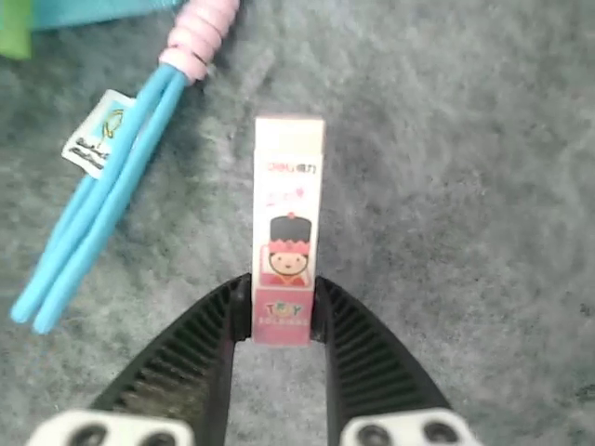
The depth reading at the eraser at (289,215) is 0.11m.
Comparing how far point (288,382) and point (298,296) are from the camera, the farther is point (288,382).
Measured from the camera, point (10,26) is 0.13m away.
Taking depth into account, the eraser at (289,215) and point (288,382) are 0.08m apart.
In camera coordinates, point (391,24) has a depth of 0.14m.
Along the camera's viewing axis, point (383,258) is 0.15m out.
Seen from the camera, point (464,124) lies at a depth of 0.15m.
